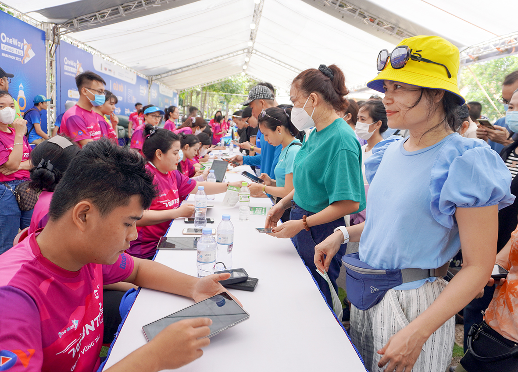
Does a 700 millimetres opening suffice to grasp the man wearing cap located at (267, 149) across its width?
Yep
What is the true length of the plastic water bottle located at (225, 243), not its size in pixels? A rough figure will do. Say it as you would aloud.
Two hundred thirty-seven millimetres
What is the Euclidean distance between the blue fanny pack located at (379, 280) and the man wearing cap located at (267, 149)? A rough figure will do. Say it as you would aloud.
Two thousand three hundred sixty-five millimetres
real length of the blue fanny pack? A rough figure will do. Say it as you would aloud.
Two hundred ninety-four millimetres
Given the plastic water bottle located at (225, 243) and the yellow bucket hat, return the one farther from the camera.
The plastic water bottle
